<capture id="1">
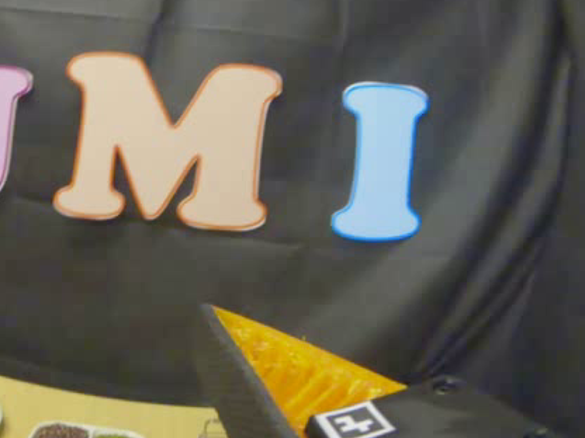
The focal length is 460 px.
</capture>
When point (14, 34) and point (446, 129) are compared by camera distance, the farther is point (446, 129).
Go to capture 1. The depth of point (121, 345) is 73.9 centimetres.
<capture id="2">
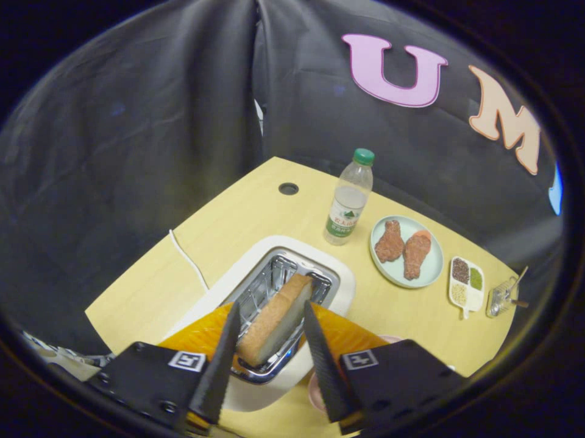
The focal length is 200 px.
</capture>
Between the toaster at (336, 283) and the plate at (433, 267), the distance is 33.9 centimetres.
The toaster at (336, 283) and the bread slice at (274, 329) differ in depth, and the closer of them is the bread slice.
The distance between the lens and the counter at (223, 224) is 42.3 centimetres.
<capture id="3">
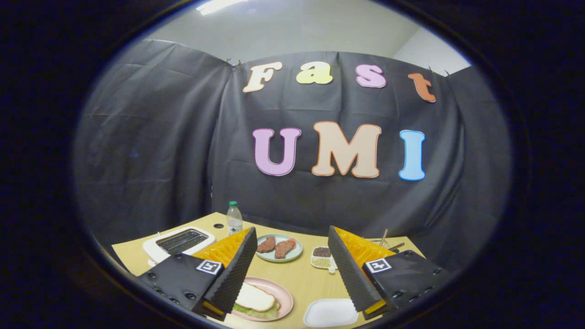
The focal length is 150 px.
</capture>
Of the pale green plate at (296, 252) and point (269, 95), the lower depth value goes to the pale green plate at (296, 252).
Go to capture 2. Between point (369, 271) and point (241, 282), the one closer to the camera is point (241, 282).
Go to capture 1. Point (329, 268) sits 79.8 centimetres from the camera.
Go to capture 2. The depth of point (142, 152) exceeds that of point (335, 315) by 27.3 centimetres.
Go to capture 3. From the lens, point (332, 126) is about 71.0 centimetres away.
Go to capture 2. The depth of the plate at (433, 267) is 35.8 centimetres.
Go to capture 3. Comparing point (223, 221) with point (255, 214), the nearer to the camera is point (223, 221).
